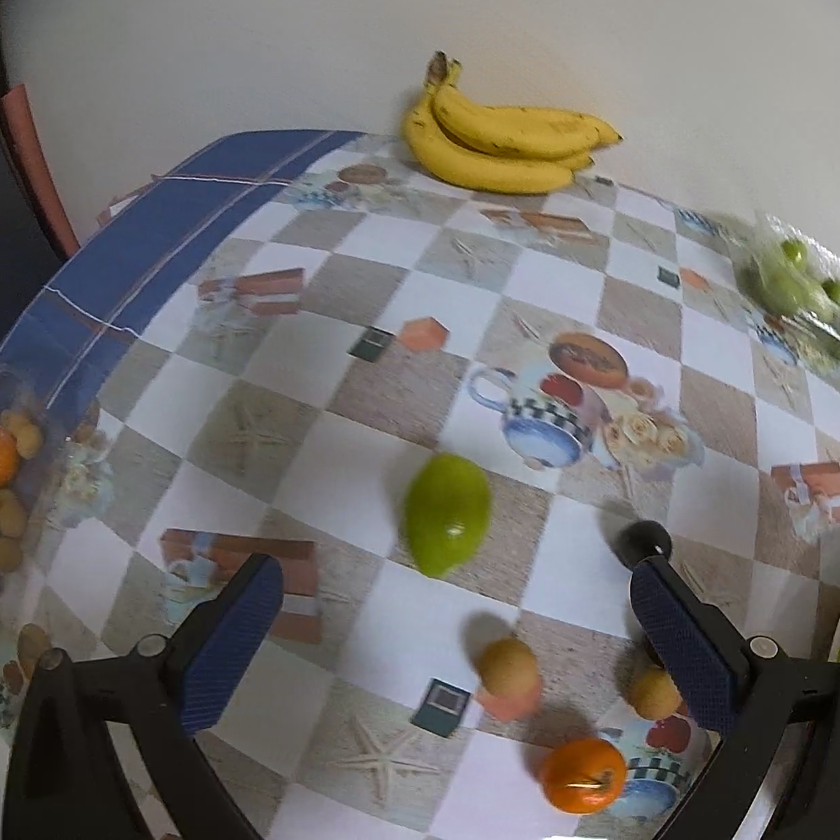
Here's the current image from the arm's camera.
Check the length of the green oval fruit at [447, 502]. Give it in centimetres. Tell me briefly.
It measures roughly 5.2 centimetres.
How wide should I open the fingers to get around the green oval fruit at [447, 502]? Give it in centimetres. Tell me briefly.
3.7 centimetres
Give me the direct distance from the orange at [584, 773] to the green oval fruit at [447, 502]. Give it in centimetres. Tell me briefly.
That's roughly 13.0 centimetres.
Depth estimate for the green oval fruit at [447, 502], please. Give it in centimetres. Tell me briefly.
The camera is 17.1 centimetres from the green oval fruit at [447, 502].
